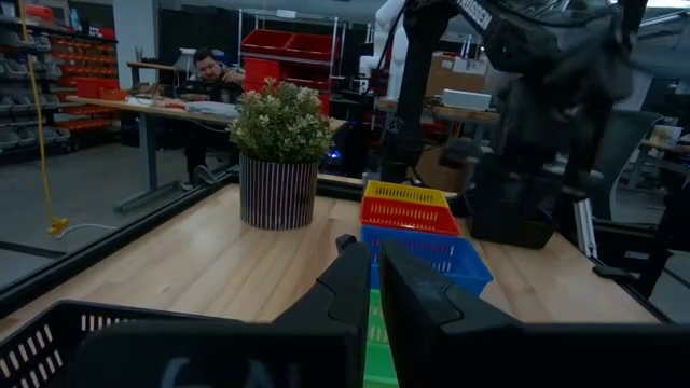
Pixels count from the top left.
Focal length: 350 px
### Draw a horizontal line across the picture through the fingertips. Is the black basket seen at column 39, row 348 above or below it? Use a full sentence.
In the picture, the black basket seen at column 39, row 348 is below the fingertips.

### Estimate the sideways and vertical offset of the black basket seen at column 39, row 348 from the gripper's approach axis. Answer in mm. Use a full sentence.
The alignment correction needed for the black basket seen at column 39, row 348 in the tool frame is 253 millimetres to the left and 149 millimetres down.

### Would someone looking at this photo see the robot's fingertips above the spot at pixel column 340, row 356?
Yes.

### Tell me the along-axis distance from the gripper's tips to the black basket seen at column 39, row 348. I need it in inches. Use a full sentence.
Only counting the approach direction, the black basket seen at column 39, row 348 is forward of the fingertip plane by 4.6 inches.

